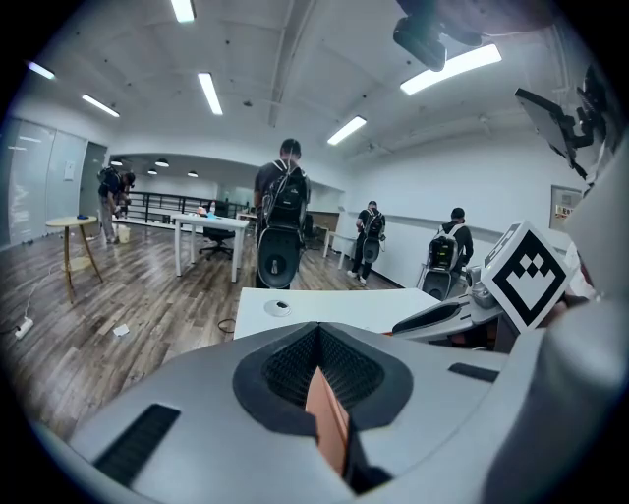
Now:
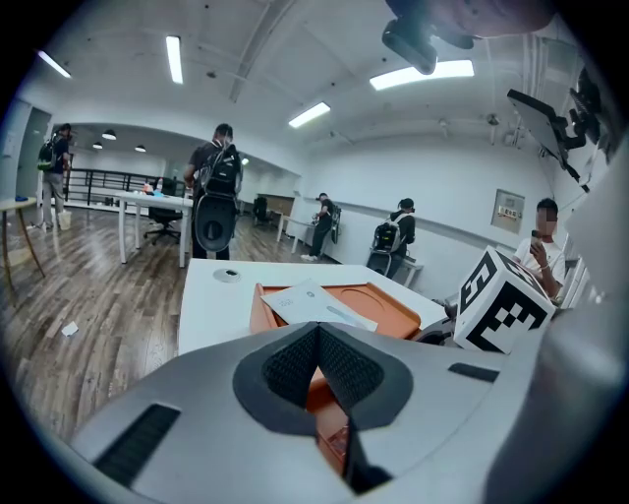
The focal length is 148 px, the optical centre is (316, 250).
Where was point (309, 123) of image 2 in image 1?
[347, 138]
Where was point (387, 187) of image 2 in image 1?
[434, 196]
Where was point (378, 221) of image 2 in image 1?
[431, 235]
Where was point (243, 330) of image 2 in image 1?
hidden
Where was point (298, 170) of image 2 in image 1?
[341, 186]
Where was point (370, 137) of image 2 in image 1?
[410, 144]
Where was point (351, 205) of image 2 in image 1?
[398, 217]
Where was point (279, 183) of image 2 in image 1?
[323, 199]
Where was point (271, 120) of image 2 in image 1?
[310, 140]
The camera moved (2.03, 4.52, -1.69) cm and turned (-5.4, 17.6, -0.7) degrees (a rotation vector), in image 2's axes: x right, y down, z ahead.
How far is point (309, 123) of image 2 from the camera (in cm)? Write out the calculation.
In image 1: (347, 138)
Lens distortion: too large to triangulate
Estimated depth ≈ 305.8 cm
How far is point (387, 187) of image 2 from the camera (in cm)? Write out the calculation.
In image 1: (434, 196)
Lens distortion: too large to triangulate
Estimated depth ≈ 259.0 cm
